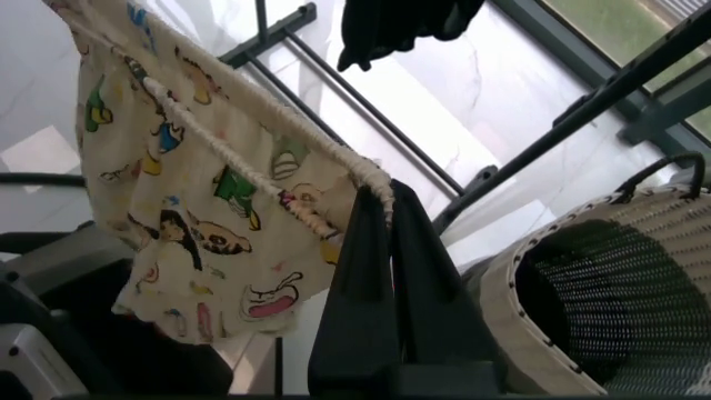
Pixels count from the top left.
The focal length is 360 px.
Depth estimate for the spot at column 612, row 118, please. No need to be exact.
1165 mm.
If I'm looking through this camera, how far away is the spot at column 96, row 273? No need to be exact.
552 mm.
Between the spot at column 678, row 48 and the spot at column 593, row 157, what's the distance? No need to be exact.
813 mm.
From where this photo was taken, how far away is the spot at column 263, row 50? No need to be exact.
1023 mm.
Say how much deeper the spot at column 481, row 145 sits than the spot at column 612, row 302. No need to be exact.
242 mm.
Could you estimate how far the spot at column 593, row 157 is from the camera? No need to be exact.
1107 mm.
